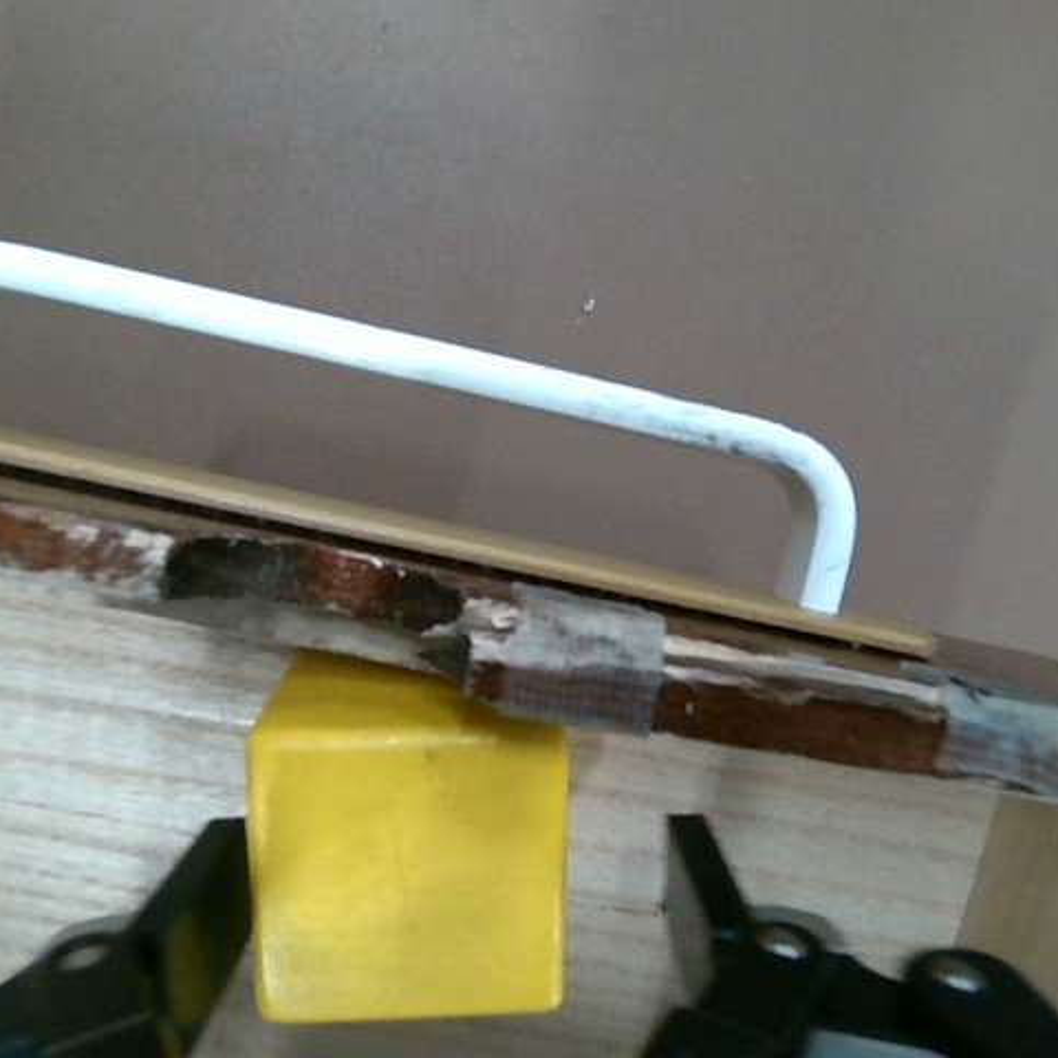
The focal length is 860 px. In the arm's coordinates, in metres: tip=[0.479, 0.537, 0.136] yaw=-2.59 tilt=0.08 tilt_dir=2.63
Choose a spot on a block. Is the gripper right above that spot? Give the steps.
Block: at (413, 862)
Where the gripper would land: (458, 842)
Gap right in the image: about -0.006 m
Gap up in the image: about 0.018 m (as if seen from straight overhead; perspective puts the point's pixel below the landing spot)
Image right, in the arm's axes = (cos(yaw), sin(yaw)) = (cos(-2.59), sin(-2.59)) = (-0.852, -0.524)
Image up, in the arm's axes = (-sin(yaw), cos(yaw)) = (0.524, -0.852)
Move = gap right * image right + gap up * image up = -0.006 * (-0.852, -0.524) + 0.018 * (0.524, -0.852) = (0.015, -0.012) m
Goal = tip + move = (0.479, 0.537) + (0.015, -0.012) = (0.494, 0.525) m
Distance to move = sqrt(0.015^2 + (-0.012)^2) = 0.019 m
Lined up (within 0.02 m)? 0.019 < 0.02, so yes
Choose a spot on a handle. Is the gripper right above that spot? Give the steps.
Handle: at (378, 340)
Where the gripper would land: (458, 842)
Gap right in the image: about -0.010 m
Gap up in the image: about 0.094 m
Image right, in the arm's axes = (cos(yaw), sin(yaw)) = (cos(-2.59), sin(-2.59)) = (-0.852, -0.524)
Image up, in the arm's axes = (-sin(yaw), cos(yaw)) = (0.524, -0.852)
Move = gap right * image right + gap up * image up = -0.010 * (-0.852, -0.524) + 0.094 * (0.524, -0.852) = (0.058, -0.075) m
Goal = tip + move = (0.479, 0.537) + (0.058, -0.075) = (0.537, 0.462) m
Distance to move = sqrt(0.058^2 + (-0.075)^2) = 0.095 m
Lined up (within 0.02 m)? 0.095 >= 0.02, so no
